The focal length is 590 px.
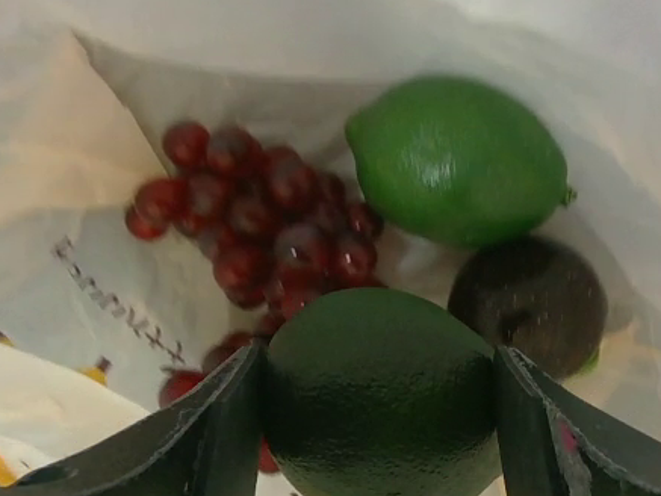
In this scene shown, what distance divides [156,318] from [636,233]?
23.5 cm

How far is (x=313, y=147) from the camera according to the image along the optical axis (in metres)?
0.278

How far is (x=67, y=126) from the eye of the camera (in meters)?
0.289

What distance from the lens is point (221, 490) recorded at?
9.9 centimetres

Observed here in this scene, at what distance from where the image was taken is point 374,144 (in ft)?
0.752

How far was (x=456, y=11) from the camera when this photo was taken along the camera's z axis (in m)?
0.260

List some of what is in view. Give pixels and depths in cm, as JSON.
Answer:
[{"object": "avocado", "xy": [528, 304], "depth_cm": 21.7}, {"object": "round dark green fruit", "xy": [380, 403], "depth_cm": 12.6}]

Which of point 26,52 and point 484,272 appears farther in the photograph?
point 26,52

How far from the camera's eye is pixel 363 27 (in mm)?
269

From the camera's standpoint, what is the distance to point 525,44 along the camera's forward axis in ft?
0.844

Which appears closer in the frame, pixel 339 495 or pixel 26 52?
pixel 339 495

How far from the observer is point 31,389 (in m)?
0.230

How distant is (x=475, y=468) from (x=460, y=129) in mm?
124

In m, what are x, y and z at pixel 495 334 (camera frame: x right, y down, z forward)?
(0.063, 0.033, 0.221)

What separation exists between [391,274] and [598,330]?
96mm

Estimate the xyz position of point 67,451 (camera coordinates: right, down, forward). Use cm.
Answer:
(-9.9, 7.7, 22.9)

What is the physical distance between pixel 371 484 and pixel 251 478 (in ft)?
0.085

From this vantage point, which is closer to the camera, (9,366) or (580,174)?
(9,366)
